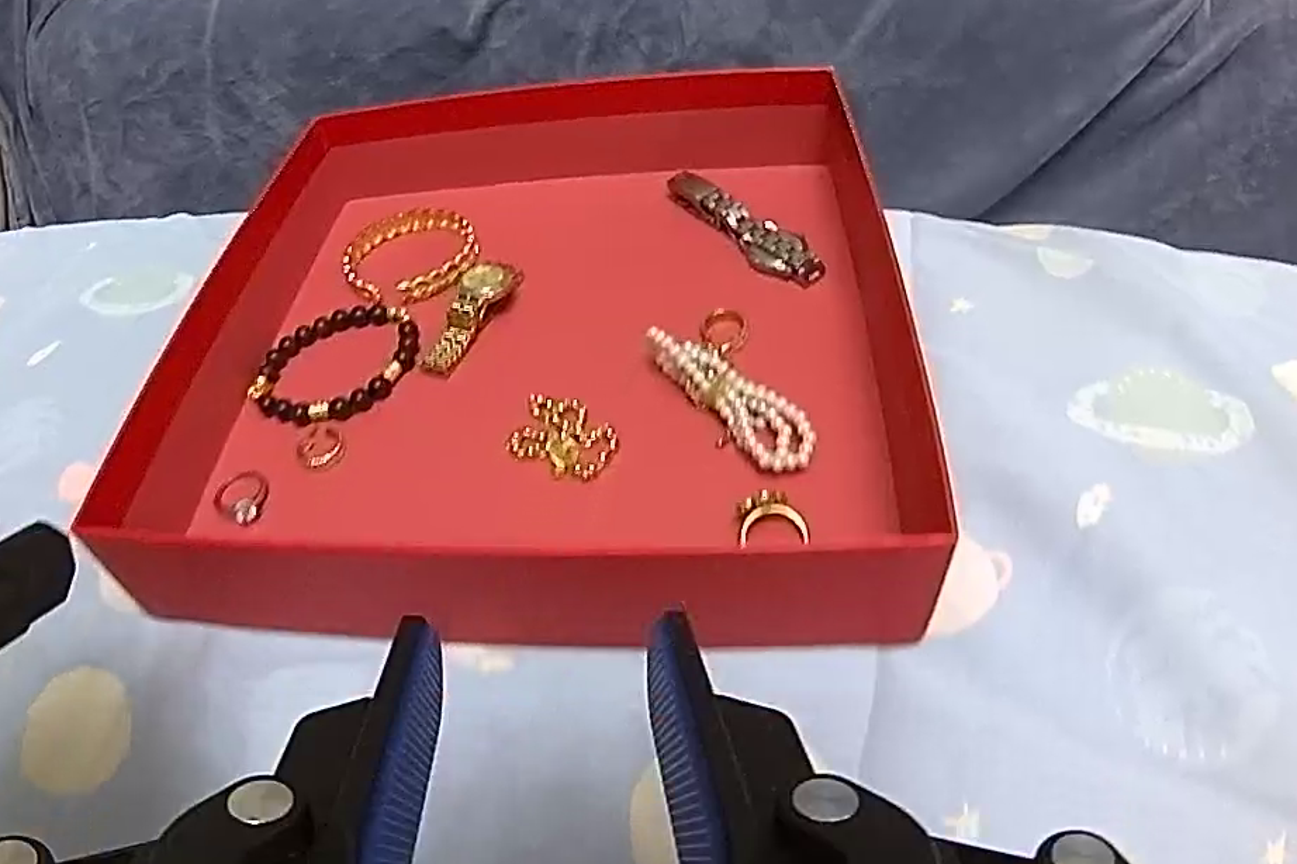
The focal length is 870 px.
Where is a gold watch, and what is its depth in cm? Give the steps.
Location: (481, 287)
Opposite edges: (422, 366), (504, 262)
Span in the image = sqrt((504 - 422)^2 + (366 - 262)^2) = 132 px
Actual span ≈ 5.2 cm
Depth = focal length * actual span / span in the image = 870 * 5.2 / 132 = 34.3 cm
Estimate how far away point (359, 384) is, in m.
0.322
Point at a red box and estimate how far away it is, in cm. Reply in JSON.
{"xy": [435, 522], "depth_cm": 27.2}
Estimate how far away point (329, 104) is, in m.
0.879
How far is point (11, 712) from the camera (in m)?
0.243
